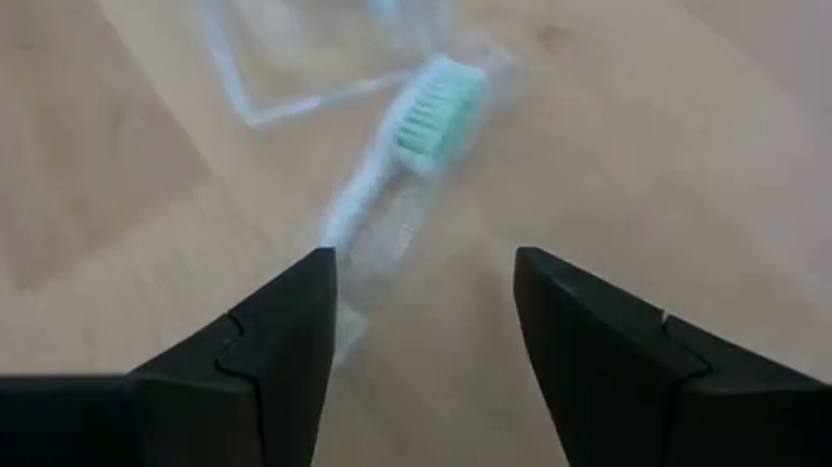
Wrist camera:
(1) fingertips to the green-bristled toothbrush at x=397, y=158, full move in tool frame pls
Measure in cm. Number only. Count right and up and forward as positive.
Solution: -0.5, +1.3, +3.2
